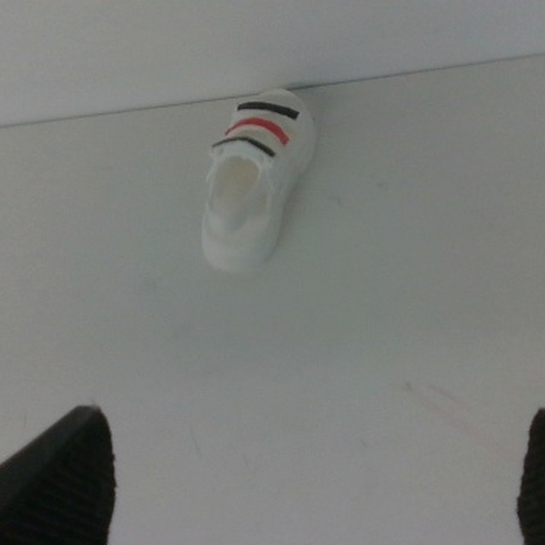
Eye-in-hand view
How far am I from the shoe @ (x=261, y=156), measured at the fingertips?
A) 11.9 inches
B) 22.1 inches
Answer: A)
